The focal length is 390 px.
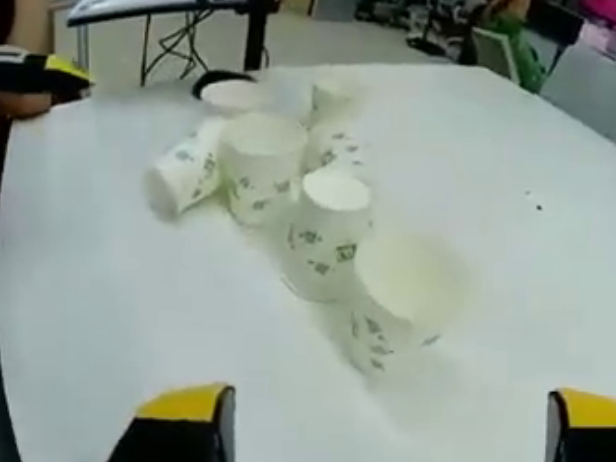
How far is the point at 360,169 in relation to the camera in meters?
0.355

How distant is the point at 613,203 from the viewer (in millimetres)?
516

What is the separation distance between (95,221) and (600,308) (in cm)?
51.9

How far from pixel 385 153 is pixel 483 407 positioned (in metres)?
0.353

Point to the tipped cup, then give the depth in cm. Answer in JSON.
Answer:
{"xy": [186, 173], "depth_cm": 33.1}

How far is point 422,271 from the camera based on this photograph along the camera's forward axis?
8.96 inches

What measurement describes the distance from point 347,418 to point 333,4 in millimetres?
5064

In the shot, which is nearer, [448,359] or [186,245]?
[448,359]

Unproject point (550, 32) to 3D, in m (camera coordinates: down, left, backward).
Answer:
(-2.215, -2.603, -3.298)

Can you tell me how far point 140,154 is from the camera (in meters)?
0.424

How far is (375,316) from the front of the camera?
218mm

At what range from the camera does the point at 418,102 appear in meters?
0.677

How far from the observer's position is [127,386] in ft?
0.742

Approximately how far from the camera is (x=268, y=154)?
30.3cm

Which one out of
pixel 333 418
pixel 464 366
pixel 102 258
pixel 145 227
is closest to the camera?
pixel 333 418

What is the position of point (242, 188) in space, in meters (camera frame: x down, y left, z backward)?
(-0.036, 0.057, -0.332)

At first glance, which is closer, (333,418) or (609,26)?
(333,418)

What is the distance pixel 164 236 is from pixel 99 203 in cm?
8.9
